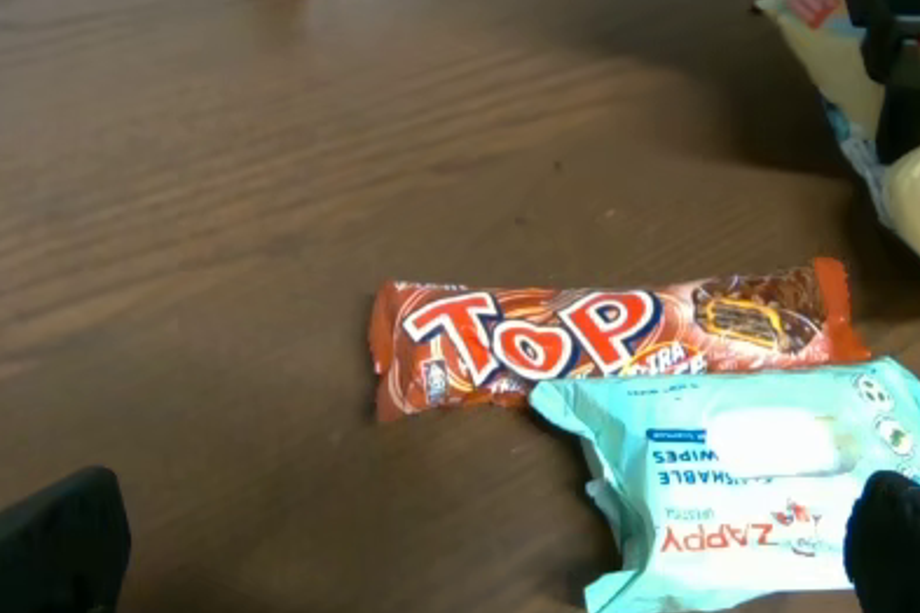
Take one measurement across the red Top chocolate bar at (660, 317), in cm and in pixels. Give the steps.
Actual size ≈ 17.2 cm
Endpoints: (373, 352), (849, 295)
Apparent size = √((849 − 373)² + (352 − 295)²) = 479 px
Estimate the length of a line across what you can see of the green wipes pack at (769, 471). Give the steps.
Actual size ≈ 5.9 cm
Endpoints: (756, 376), (787, 591)
Apparent size = √((787 − 756)² + (591 − 376)²) = 217 px
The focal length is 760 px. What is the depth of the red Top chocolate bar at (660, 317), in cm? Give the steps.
Distance = focal length × actual size ÷ apparent size = 760 × 17.2 ÷ 479 = 27.3 cm
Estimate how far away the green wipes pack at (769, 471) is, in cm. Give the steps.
Distance = focal length × actual size ÷ apparent size = 760 × 5.9 ÷ 217 = 20.7 cm
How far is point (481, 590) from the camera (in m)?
0.219
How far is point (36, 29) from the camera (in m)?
0.403
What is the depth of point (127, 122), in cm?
35.3
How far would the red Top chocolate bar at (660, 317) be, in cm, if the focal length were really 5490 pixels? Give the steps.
Distance = focal length × actual size ÷ apparent size = 5490 × 17.2 ÷ 479 = 197.1 cm
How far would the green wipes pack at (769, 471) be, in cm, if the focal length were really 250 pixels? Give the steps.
Distance = focal length × actual size ÷ apparent size = 250 × 5.9 ÷ 217 = 6.8 cm
